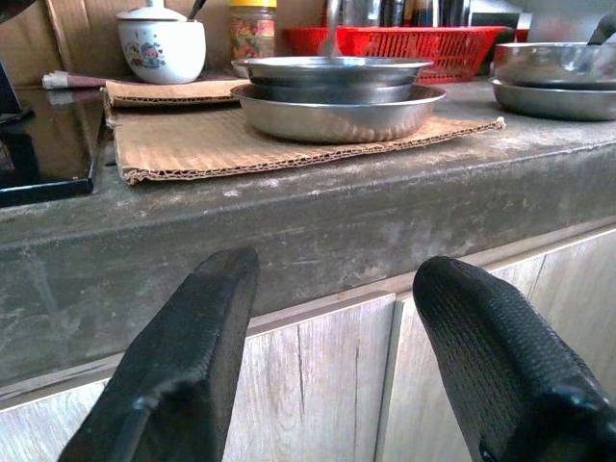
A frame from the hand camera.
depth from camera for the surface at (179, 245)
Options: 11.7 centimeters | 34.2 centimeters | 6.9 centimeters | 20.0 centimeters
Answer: 20.0 centimeters
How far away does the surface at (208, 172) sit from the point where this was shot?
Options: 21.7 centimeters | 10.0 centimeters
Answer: 21.7 centimeters
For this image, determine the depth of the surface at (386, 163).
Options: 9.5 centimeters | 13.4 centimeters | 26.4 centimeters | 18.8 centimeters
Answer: 26.4 centimeters
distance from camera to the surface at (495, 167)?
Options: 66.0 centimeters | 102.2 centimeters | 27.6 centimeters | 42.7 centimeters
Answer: 27.6 centimeters
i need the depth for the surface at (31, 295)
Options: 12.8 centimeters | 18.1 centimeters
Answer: 18.1 centimeters
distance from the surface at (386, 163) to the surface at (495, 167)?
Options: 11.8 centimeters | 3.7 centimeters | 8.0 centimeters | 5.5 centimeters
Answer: 8.0 centimeters
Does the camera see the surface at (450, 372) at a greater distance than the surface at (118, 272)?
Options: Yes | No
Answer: No
